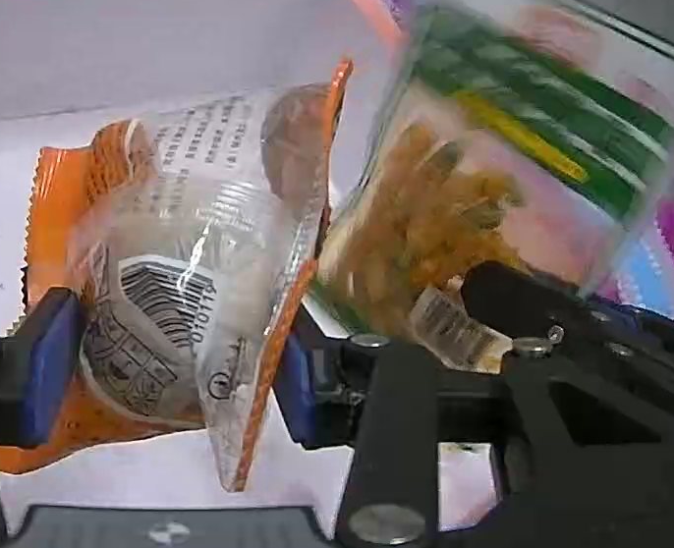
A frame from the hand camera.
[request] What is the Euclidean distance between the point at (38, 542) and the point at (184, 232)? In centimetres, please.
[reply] 8.3 centimetres.
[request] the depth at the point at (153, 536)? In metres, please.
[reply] 0.064 metres.
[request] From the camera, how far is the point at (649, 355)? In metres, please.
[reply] 0.168 metres.
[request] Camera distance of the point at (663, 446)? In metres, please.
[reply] 0.077 metres.
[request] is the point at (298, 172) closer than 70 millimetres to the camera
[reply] No.
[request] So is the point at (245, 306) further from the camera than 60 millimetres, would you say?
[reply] Yes.
